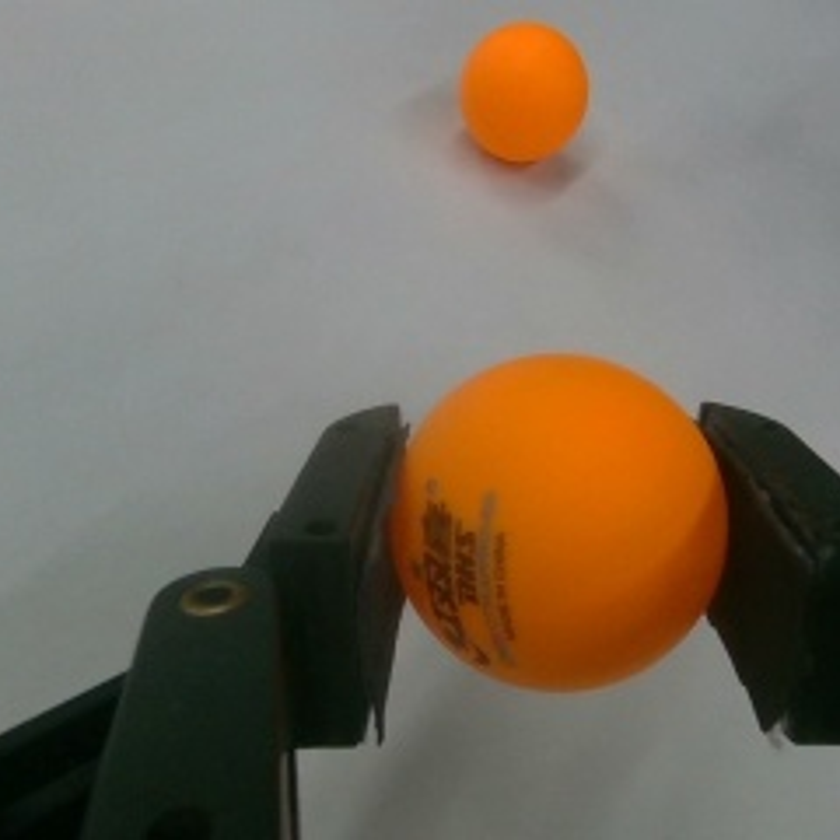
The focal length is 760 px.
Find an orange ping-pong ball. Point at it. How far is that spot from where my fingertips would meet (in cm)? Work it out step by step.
Where the fingertips would meet: pixel (545, 463), depth ≈ 11.2 cm
Orange ping-pong ball: pixel (561, 512), depth ≈ 6.7 cm
Forward = object depth - fingertip depth = 6.7 - 11.2 = -4.5 cm
Right of the fingertips ≈ -0.3 cm
Down from the fingertips ≈ 0.2 cm
Distance = √(forward² + right² + down²) = √((-4.5)² + (-0.3)² + 0.2²) = 4.5 cm
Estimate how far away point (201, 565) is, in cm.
14.8
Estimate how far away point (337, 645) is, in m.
0.073
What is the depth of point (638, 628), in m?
0.069
